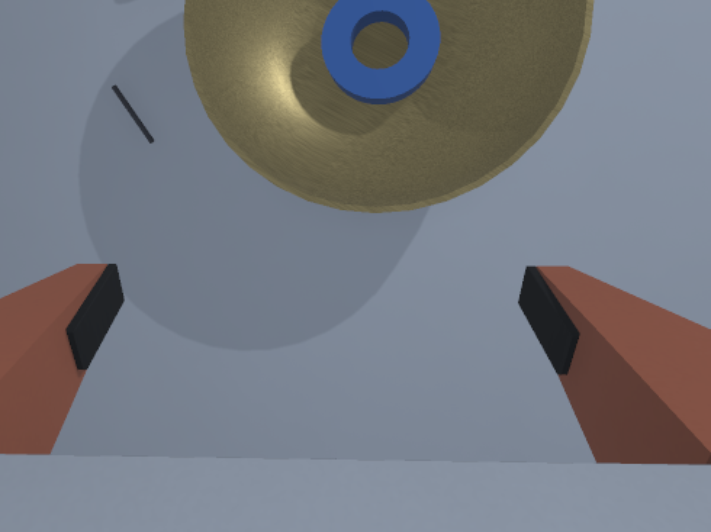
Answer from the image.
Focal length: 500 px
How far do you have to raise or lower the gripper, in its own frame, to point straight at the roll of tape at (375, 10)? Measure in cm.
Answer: up: 2.8 centimeters
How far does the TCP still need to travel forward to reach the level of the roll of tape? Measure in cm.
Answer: 20.7 centimeters
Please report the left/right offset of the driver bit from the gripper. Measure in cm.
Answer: left: 11.8 centimeters
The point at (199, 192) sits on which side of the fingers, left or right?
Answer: left
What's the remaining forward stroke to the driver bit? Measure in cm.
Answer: 22.1 centimeters
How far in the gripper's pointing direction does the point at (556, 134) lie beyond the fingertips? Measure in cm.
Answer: 18.7 centimeters
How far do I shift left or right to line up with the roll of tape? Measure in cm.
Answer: right: 3.0 centimeters
